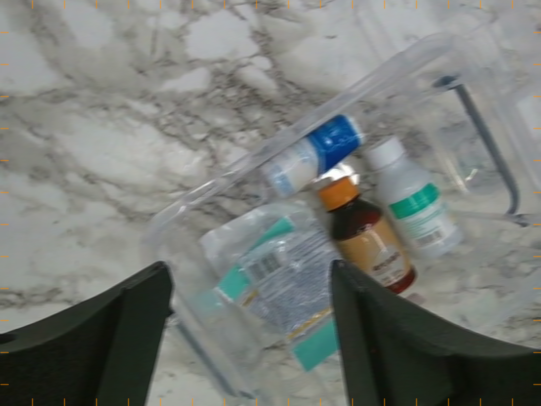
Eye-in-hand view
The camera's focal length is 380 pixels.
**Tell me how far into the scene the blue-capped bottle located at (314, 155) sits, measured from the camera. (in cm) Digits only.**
29.1

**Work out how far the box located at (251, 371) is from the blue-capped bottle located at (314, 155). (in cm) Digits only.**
19.4

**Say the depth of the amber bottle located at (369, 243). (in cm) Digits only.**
28.9

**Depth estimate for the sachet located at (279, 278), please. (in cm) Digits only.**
28.6

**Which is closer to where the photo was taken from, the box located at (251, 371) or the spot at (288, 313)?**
spot at (288, 313)

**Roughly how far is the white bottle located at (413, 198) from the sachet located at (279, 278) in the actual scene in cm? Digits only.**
11.9

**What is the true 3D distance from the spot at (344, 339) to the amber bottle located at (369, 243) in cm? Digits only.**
17.3

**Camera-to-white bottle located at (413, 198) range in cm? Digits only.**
29.3

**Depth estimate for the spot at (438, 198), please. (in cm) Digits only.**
29.8

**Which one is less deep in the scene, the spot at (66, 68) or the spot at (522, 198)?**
spot at (66, 68)

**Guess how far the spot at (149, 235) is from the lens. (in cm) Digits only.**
31.2

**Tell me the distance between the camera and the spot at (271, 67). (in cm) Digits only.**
32.0

